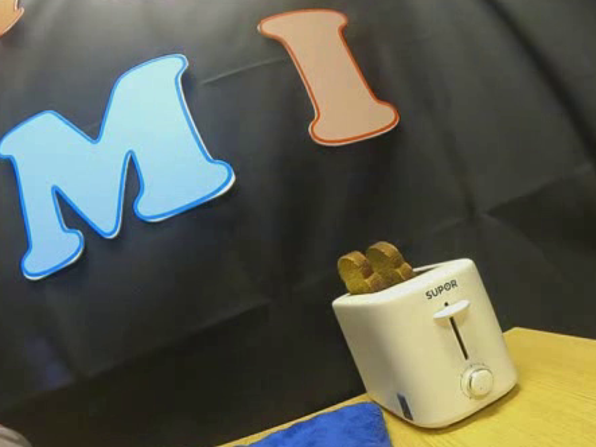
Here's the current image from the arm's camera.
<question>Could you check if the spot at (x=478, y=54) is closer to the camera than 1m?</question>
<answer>yes</answer>
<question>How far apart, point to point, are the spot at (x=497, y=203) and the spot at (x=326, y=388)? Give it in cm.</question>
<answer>Looks like 46cm.</answer>
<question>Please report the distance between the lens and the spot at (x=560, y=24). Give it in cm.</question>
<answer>Estimated at 56cm.</answer>
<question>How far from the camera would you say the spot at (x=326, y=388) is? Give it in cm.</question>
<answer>About 60cm from the camera.</answer>
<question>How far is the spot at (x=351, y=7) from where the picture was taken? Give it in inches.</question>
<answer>33in or so.</answer>
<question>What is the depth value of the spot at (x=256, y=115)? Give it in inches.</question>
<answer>That's 28in.</answer>
